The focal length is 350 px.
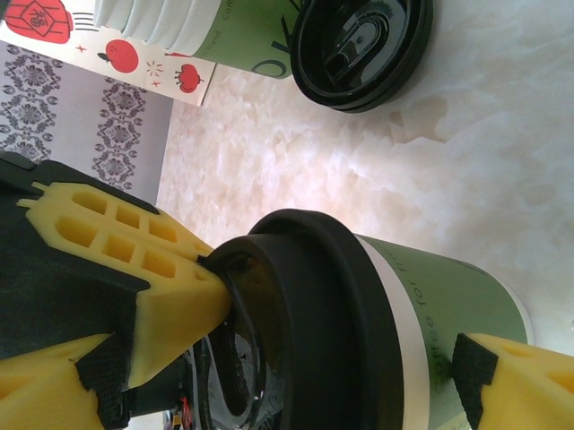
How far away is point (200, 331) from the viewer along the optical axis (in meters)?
0.111

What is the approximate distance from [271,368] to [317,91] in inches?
7.11

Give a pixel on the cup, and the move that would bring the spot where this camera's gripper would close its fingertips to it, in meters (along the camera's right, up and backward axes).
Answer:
[430, 305], offset (0.040, 0.011, -0.006)

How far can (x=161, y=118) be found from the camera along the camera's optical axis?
2.186 ft

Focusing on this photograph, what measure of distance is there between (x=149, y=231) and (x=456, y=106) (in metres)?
0.165

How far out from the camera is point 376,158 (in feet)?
0.749

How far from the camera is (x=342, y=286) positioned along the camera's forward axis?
0.084m

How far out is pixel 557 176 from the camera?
14.7 centimetres

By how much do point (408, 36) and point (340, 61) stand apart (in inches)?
2.13

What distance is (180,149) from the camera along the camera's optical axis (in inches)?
21.78

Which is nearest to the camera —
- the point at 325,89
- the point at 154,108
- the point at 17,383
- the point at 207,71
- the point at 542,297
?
the point at 17,383

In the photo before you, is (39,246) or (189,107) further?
(189,107)

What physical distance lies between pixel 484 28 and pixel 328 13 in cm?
9.9

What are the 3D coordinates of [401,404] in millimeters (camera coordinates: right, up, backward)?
(25, -40, -76)

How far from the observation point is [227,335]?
4.58 inches

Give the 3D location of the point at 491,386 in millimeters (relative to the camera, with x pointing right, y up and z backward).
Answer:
(45, -37, -77)

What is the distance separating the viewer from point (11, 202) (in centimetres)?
9.0

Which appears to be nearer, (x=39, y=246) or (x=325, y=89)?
(x=39, y=246)

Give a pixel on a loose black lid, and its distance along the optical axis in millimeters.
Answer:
(359, 49), 221 millimeters
